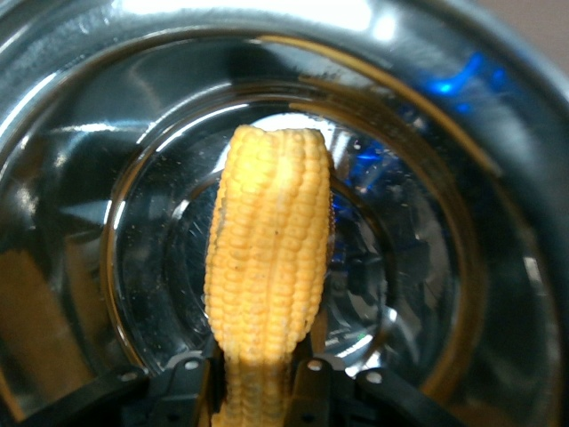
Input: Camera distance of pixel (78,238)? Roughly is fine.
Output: about 18 cm
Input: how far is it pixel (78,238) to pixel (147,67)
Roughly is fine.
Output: about 10 cm
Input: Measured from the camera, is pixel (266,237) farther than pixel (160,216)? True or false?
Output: false
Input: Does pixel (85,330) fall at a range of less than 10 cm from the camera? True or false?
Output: false
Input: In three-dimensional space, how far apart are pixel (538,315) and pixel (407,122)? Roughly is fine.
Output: about 8 cm
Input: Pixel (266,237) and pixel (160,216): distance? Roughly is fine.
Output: about 11 cm
